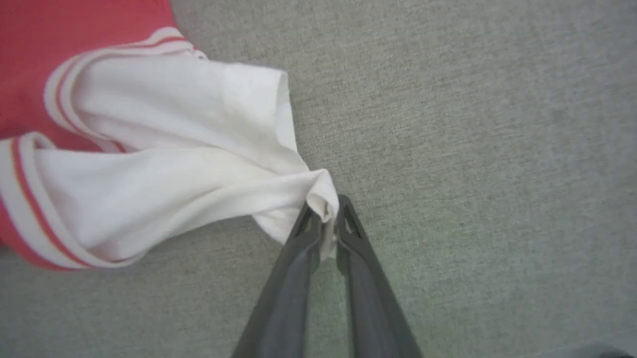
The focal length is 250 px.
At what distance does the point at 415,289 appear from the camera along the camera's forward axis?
0.11 metres

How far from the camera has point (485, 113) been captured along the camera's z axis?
0.11 m

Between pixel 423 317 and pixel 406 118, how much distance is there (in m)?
0.09

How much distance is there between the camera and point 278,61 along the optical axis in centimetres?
11.3

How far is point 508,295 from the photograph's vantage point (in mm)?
106

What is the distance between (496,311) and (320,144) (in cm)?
10.9

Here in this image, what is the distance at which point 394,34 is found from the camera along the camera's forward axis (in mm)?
109

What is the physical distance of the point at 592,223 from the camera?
0.10 metres

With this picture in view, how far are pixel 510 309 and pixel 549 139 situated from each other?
7.7 cm

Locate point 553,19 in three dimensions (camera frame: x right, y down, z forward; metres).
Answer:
(0.104, -0.071, 0.102)

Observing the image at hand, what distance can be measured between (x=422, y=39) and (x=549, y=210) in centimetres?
9.4

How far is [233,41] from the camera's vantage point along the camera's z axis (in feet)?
0.37

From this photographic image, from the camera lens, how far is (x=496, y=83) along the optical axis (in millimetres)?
107

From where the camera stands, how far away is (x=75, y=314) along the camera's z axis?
11.9 cm

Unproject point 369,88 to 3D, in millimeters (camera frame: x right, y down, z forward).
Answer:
(23, -41, 112)

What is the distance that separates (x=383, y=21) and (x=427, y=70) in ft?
0.10

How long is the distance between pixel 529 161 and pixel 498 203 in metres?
0.02

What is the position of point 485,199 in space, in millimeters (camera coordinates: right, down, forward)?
(74, 9, 107)
